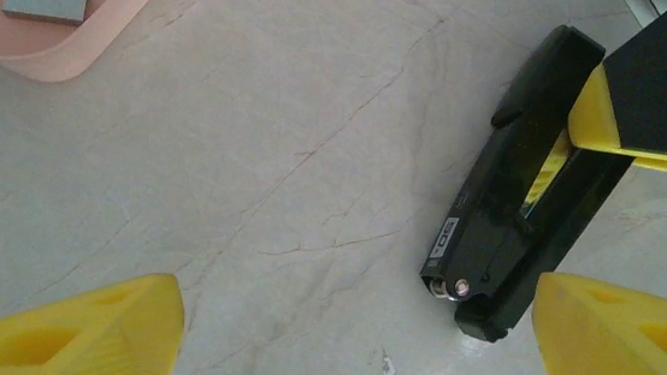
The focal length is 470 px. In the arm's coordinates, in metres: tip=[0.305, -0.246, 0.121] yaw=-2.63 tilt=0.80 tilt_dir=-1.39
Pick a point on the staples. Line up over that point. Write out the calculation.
Staples: at (43, 3)
Going straight down, the gripper lands at: (275, 281)
Error right in the image ≈ -0.094 m
Error up in the image ≈ 0.103 m
Image right, in the arm's axes = (cos(yaw), sin(yaw)) = (cos(-2.63), sin(-2.63)) = (-0.872, -0.490)
Image up, in the arm's axes = (-sin(yaw), cos(yaw)) = (0.490, -0.872)
Move = error right · image right + error up · image up = -0.094 · (-0.872, -0.490) + 0.103 · (0.490, -0.872) = (0.132, -0.044) m
Target = tip + move = (0.305, -0.246) + (0.132, -0.044) = (0.437, -0.290) m
Length of the move = √(0.132² + (-0.044)²) = 0.139 m
Lined up to begin with (within 0.02 m)? 0.139 ≥ 0.02, so no
